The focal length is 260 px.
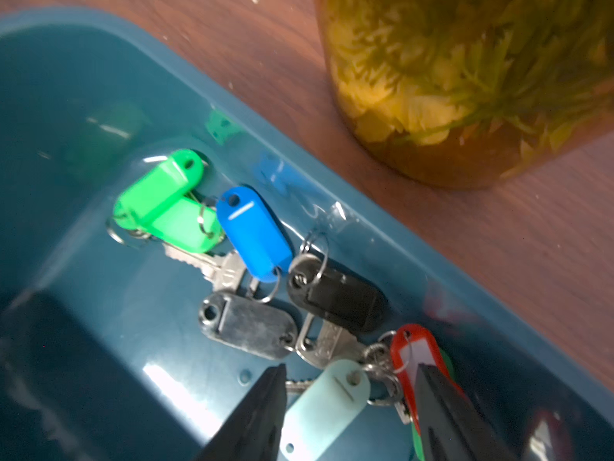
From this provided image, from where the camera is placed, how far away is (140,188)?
0.136 meters

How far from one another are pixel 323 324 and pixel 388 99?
0.318 ft

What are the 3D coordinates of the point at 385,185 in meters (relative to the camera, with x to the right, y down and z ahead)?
(0.044, -0.023, 0.140)

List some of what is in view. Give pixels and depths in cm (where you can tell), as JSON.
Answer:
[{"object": "black tag", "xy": [338, 297], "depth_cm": 12.3}, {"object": "pale tag", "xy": [326, 407], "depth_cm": 11.6}, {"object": "amber pot", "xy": [500, 99]}, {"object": "red tag", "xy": [415, 354], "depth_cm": 10.8}, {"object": "blue tag", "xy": [253, 233], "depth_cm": 12.8}, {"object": "grey tag", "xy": [245, 321], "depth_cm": 12.8}]

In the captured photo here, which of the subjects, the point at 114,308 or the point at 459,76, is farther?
the point at 114,308

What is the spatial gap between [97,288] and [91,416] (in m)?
0.055

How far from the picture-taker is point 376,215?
83 mm

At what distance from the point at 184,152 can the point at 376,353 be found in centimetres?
13.0

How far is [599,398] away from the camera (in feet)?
0.221

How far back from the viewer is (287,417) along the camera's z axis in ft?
0.386

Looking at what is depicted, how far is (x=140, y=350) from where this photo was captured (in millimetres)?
136

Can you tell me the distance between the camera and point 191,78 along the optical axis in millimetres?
92

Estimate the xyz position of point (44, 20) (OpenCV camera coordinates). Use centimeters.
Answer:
(-7.9, -5.9, 9.0)

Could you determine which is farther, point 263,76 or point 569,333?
point 263,76

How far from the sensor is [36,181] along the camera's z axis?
0.125m

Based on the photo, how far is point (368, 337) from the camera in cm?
12.3

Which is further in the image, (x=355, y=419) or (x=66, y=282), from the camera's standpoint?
(x=66, y=282)
